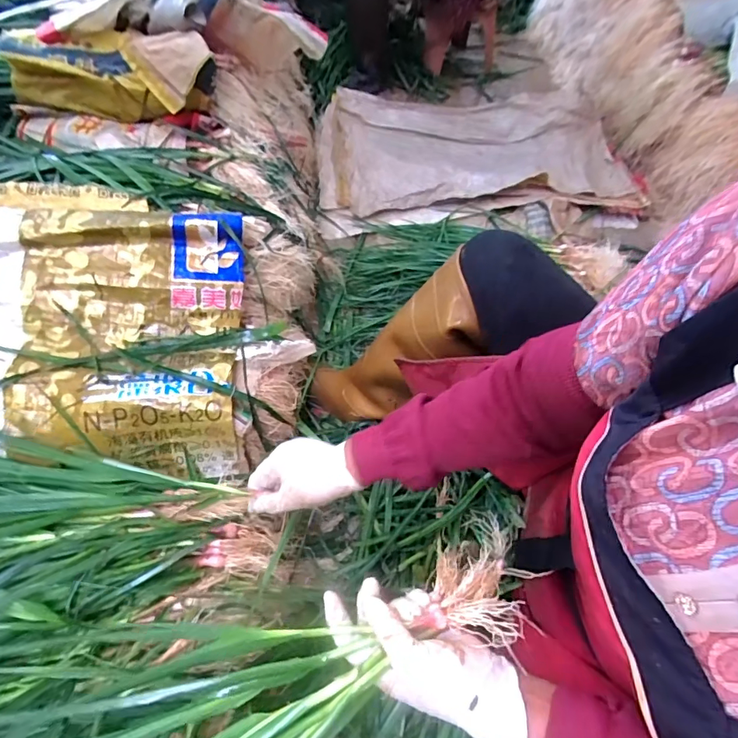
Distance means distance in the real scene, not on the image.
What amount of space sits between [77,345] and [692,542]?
676 millimetres

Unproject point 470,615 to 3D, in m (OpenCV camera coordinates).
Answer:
(0.079, 0.193, 0.354)

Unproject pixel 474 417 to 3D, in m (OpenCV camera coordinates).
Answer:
(0.098, 0.045, 0.420)

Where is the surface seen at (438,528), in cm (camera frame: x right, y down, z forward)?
(9.4, 21.5, 60.9)

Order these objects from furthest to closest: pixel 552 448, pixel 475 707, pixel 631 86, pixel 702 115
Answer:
1. pixel 631 86
2. pixel 702 115
3. pixel 552 448
4. pixel 475 707

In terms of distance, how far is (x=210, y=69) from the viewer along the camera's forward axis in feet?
2.512

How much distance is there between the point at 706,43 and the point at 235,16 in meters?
1.181

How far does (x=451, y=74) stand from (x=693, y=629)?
6.281ft

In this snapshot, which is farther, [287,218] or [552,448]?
[287,218]

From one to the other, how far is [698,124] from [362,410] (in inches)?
42.78

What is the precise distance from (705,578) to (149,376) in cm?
57.2

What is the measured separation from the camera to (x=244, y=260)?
2.245 ft

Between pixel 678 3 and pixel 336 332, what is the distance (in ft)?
4.344

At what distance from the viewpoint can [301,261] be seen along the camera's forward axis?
757 millimetres

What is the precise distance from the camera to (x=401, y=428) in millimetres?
456

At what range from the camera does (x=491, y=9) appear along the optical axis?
1.671 m

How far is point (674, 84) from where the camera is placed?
1.154 m

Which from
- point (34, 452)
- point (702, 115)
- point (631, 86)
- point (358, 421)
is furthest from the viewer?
point (631, 86)

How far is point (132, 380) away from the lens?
568 millimetres

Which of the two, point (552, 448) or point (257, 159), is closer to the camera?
point (552, 448)

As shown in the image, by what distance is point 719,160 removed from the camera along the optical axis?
1.060 meters

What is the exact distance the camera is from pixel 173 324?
638mm
